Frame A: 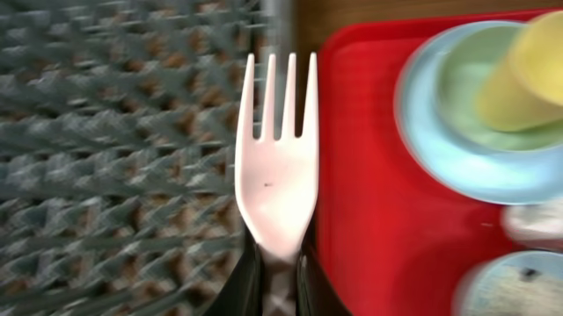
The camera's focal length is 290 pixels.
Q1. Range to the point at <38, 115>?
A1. Its depth is about 35.4cm.

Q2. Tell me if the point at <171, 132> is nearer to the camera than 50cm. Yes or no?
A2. Yes.

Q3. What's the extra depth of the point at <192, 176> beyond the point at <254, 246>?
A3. by 22.0cm

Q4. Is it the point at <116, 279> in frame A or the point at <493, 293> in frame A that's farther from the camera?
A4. It's the point at <116, 279> in frame A.

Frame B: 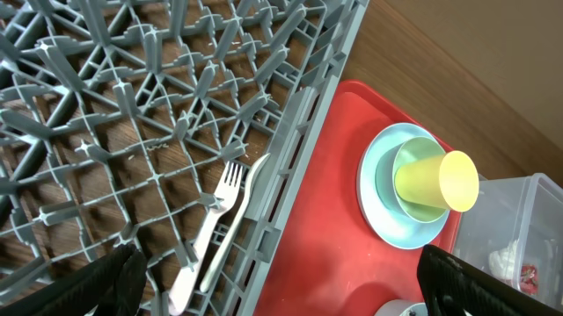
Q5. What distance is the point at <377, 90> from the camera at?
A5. Roughly 44.1cm from the viewpoint.

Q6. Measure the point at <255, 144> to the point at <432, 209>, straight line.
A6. They're about 26.1cm apart.

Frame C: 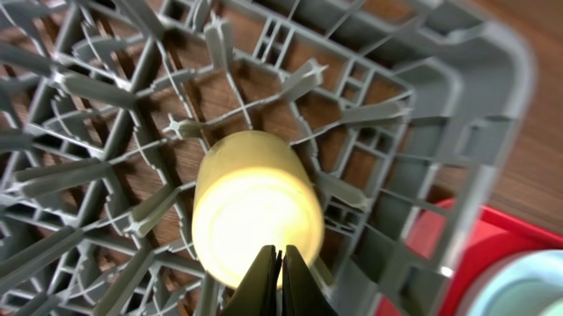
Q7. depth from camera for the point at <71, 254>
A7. I'd estimate 20.7cm.

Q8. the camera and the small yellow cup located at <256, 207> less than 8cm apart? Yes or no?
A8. No.

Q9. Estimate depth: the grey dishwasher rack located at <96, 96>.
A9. Somewhere near 15.5cm.

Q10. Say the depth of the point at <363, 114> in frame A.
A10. Around 30.8cm.

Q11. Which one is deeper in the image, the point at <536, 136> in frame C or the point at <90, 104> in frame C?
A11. The point at <536, 136> in frame C is the more distant one.

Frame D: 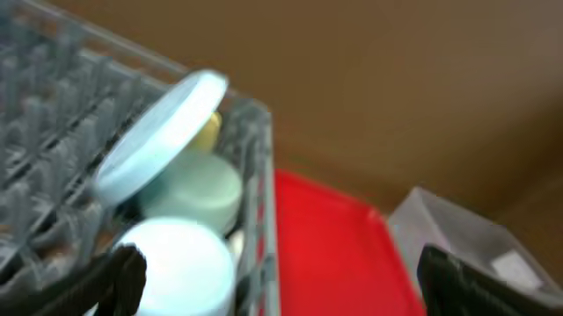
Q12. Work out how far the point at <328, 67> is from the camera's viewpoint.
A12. It's 62.4cm away.

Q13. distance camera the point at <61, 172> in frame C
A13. I'd estimate 15.5cm.

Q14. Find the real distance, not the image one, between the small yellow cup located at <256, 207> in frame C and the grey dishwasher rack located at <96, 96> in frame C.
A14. Straight line: 11.0cm.

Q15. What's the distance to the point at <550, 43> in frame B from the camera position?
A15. Looks like 43.0cm.

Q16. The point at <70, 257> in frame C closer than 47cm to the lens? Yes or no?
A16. Yes.

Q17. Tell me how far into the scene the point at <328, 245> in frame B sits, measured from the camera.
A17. The camera is 37.7cm from the point at <328, 245> in frame B.

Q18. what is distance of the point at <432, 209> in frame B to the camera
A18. Depth: 39.6cm.

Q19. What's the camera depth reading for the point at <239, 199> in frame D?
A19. I'd say 32.6cm.

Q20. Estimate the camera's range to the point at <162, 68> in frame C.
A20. Around 21.4cm.

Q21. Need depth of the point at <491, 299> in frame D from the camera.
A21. About 6.2cm.

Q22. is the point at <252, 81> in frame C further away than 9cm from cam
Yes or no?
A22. Yes.

